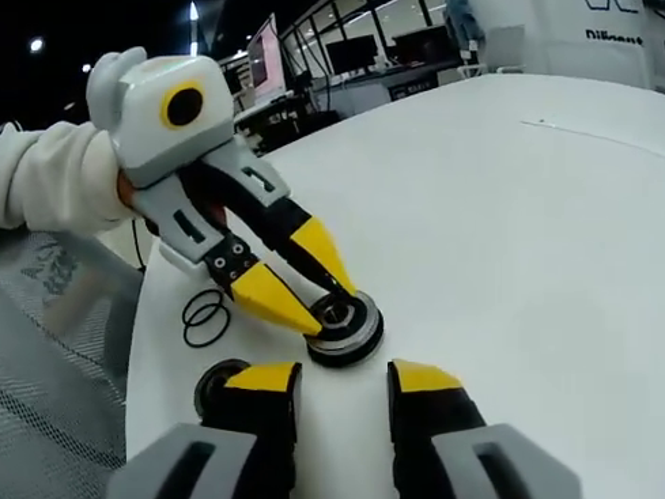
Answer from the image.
- camera depth of pixel (411,65) (cm): 195.0
- pixel (309,199) depth value (cm): 33.0
- range pixel (120,261) to pixel (328,222) (cm): 28.6
- pixel (328,222) camera range (cm): 27.0
- direct distance pixel (411,65)–pixel (582,234) (cm): 239.1
